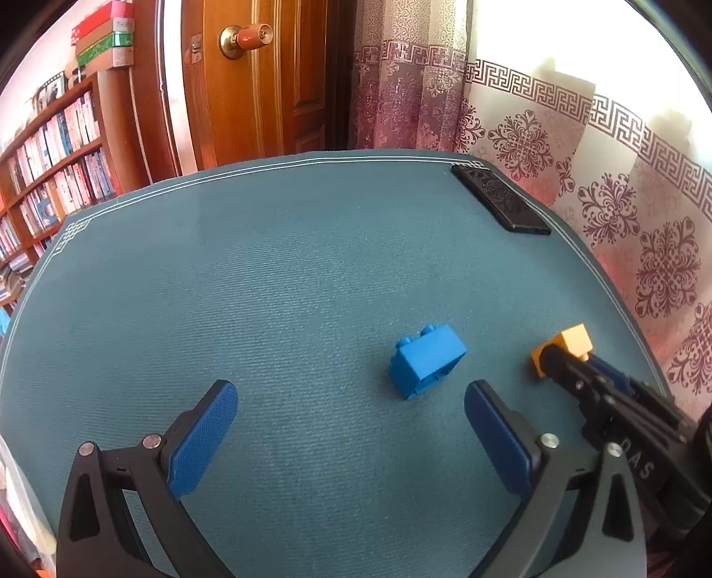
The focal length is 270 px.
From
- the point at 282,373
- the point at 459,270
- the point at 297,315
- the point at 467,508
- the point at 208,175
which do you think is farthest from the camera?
the point at 208,175

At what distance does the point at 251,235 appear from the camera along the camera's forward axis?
225 millimetres

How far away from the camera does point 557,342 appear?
0.420 feet

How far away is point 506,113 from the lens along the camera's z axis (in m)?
0.337

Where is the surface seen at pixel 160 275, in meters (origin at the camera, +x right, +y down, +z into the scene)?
(-0.161, -0.024, 0.190)

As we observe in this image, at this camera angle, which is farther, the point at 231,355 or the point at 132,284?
the point at 132,284

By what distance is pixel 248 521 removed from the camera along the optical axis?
0.305ft

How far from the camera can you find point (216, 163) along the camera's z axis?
1.278 ft

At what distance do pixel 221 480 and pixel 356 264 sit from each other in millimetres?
170

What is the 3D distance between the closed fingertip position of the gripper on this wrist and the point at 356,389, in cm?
1.8

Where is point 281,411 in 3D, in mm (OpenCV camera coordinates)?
(-37, 57, 132)

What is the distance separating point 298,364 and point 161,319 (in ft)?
0.364

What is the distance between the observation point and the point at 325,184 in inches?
11.45

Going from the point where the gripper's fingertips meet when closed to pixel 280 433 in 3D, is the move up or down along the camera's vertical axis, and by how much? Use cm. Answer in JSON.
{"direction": "down", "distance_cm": 3.1}

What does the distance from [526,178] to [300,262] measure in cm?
46.6

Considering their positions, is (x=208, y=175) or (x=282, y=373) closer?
(x=282, y=373)

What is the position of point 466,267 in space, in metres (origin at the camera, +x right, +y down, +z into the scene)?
(0.095, -0.030, 0.210)

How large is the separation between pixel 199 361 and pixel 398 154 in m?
0.394

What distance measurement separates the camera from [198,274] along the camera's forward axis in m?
0.192

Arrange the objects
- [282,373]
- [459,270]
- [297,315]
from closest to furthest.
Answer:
1. [282,373]
2. [297,315]
3. [459,270]

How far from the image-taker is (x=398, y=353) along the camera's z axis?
0.414 feet

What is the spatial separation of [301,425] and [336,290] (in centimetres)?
9.4

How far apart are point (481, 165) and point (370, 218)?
0.986 ft

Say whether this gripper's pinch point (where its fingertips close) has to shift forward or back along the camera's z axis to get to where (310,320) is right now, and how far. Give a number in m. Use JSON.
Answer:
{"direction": "forward", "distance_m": 0.040}

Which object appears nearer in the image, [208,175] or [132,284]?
[132,284]

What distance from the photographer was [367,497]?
4.19 inches

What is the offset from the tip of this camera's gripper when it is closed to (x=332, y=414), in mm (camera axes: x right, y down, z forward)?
(-9, 22, 3)
